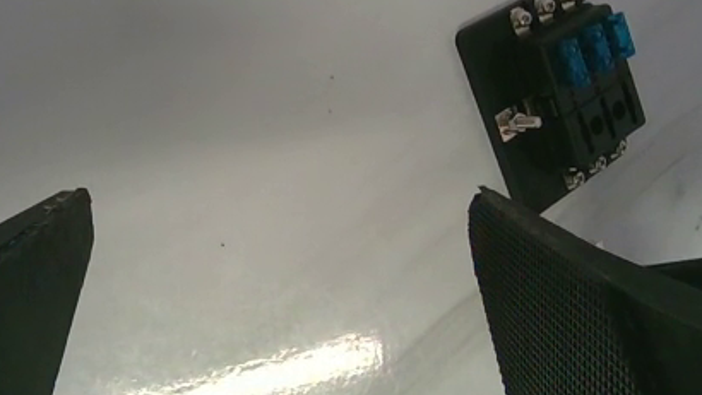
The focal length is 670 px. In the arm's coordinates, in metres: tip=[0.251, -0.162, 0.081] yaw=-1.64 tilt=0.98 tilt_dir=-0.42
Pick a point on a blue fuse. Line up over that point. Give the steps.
Blue fuse: pixel (574, 70)
Where the gripper would land: (157, 177)
Gap right in the image ≈ 0.158 m
Gap up in the image ≈ 0.038 m
Image right, in the arm's axes = (cos(yaw), sin(yaw)) = (cos(-1.64), sin(-1.64)) = (-0.069, -0.998)
Image up, in the arm's axes = (-sin(yaw), cos(yaw)) = (0.998, -0.069)
Move = gap right × image right + gap up × image up = 0.158 × (-0.069, -0.998) + 0.038 × (0.998, -0.069) = (0.027, -0.160) m
Goal = tip + move = (0.251, -0.162) + (0.027, -0.160) = (0.278, -0.322) m
Length of the move = √(0.027² + (-0.160)²) = 0.162 m
Lined up before moving (within 0.02 m)? 0.162 ≥ 0.02, so no
